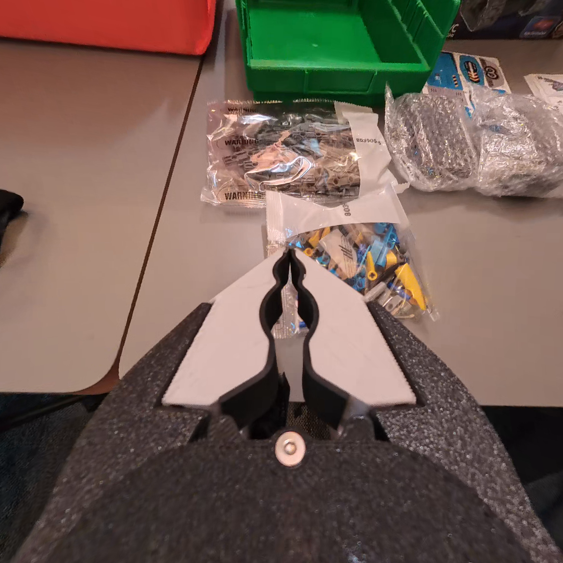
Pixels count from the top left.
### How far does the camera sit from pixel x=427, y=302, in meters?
~0.221 meters.

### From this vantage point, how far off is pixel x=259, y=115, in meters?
~0.290 meters.

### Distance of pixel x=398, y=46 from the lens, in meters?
~0.324 meters.

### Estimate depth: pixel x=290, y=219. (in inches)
~9.0 inches.

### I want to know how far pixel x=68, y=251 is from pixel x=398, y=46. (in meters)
~0.436 meters.

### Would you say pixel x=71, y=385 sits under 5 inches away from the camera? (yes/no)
No.

